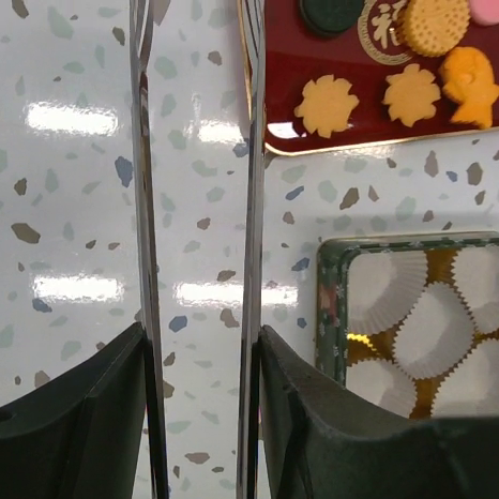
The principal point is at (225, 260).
pos of the orange flower-shaped cookie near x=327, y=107 relative to cam, x right, y up, z backward, in cm
Answer: (7.3, 11.0, -29.8)
